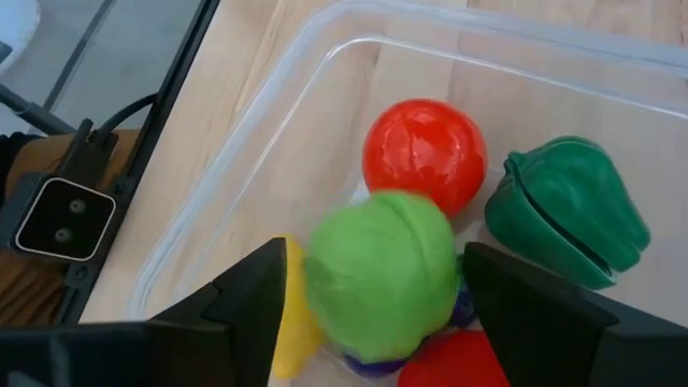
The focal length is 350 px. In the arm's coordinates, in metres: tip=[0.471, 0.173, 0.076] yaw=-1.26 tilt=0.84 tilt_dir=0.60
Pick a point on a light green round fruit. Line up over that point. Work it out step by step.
Light green round fruit: at (375, 281)
Where the gripper would land: (374, 254)
Gap right in the image ≈ 0.002 m
Gap up in the image ≈ -0.010 m
Image right, in the arm's axes = (cos(yaw), sin(yaw)) = (cos(-1.26), sin(-1.26)) = (0.306, -0.952)
Image up, in the arm's axes = (-sin(yaw), cos(yaw)) = (0.952, 0.306)
Move = gap right × image right + gap up × image up = 0.002 × (0.306, -0.952) + (-0.010) × (0.952, 0.306) = (-0.009, -0.005) m
Target = tip + move = (0.471, 0.173) + (-0.009, -0.005) = (0.462, 0.168) m
Distance to move = √((-0.009)² + (-0.005)²) = 0.010 m
Lined up before moving (within 0.02 m)? 0.010 < 0.02, so yes
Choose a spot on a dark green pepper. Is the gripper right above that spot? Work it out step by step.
Dark green pepper: at (564, 210)
Where the gripper would land: (374, 254)
Gap right in the image ≈ 0.062 m
Gap up in the image ≈ 0.015 m
Image right, in the arm's axes = (cos(yaw), sin(yaw)) = (cos(-1.26), sin(-1.26)) = (0.306, -0.952)
Image up, in the arm's axes = (-sin(yaw), cos(yaw)) = (0.952, 0.306)
Move = gap right × image right + gap up × image up = 0.062 × (0.306, -0.952) + 0.015 × (0.952, 0.306) = (0.033, -0.054) m
Target = tip + move = (0.471, 0.173) + (0.033, -0.054) = (0.504, 0.119) m
Distance to move = √(0.033² + (-0.054)²) = 0.063 m
Lined up (within 0.02 m)? 0.063 ≥ 0.02, so no
